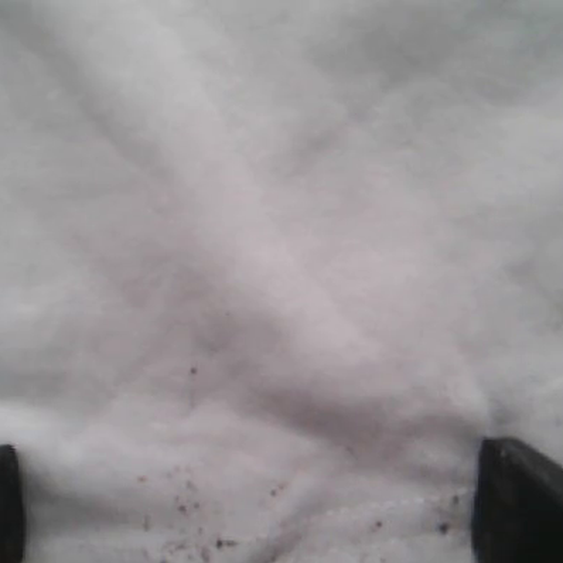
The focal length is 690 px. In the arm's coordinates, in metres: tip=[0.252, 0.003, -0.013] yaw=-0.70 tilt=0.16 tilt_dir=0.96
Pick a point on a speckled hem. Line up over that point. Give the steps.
Speckled hem: pixel (245, 529)
Going straight down, the gripper lands at: (251, 491)
Offset right in the picture ≈ -0.001 m
Offset up in the picture ≈ -0.008 m
Picture right, in the arm's axes = (cos(yaw), sin(yaw)) = (cos(-0.70), sin(-0.70)) = (0.765, -0.644)
Picture up, in the arm's axes = (-sin(yaw), cos(yaw)) = (0.644, 0.765)
Move = offset right · picture right + offset up · picture up = -0.001 · (0.765, -0.644) + (-0.008) · (0.644, 0.765) = (-0.006, -0.005) m
Goal = tip + move = (0.252, 0.003) + (-0.006, -0.005) = (0.246, -0.002) m
Distance to move = √((-0.006)² + (-0.005)²) = 0.008 m
Lined up before moving (within 0.02 m)? 0.008 < 0.02, so yes
